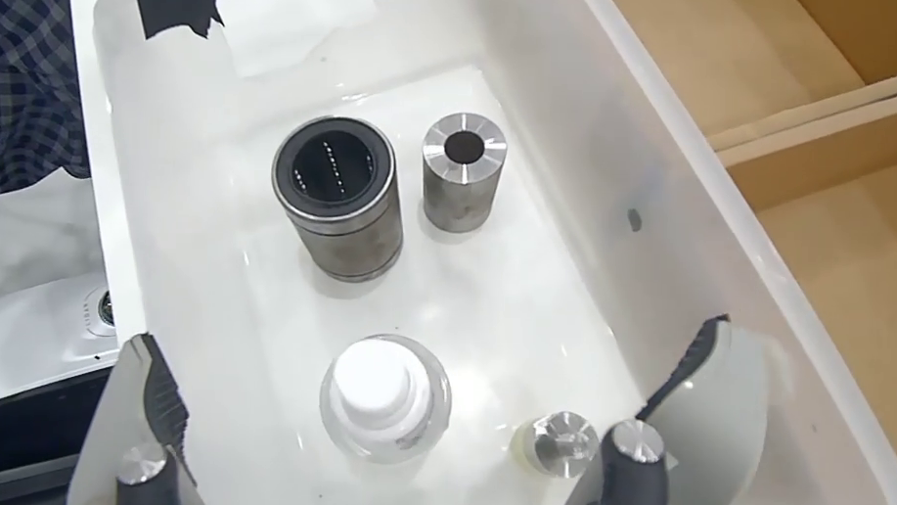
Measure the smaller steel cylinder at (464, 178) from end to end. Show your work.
True size ≈ 5.9 cm
Edge pixels: (464, 113), (464, 232)
Apparent size = 232 − 113 = 119 px
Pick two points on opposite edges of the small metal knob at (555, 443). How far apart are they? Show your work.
True size ≈ 2.8 cm
Edge pixels: (537, 470), (576, 414)
Apparent size = √((576 − 537)² + (470 − 414)²) = 68 px
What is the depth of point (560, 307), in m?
0.240
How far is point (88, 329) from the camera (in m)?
0.494
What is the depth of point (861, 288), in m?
0.231
